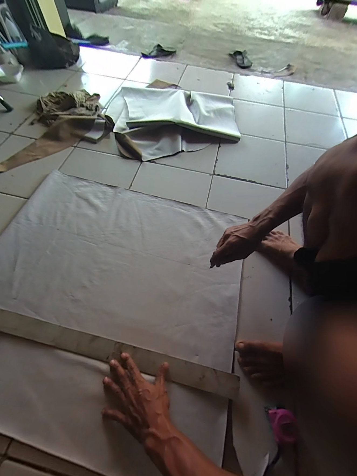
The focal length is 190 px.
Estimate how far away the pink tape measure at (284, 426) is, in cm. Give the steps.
Endpoints: (282, 408), (282, 444)
Physical span ≈ 7.8 cm
Span in pixels = 444 - 408 = 36 px
Distance from the camera = focal length × physical span / span in pixels = 190 × 7.8 / 36 = 41.2 cm
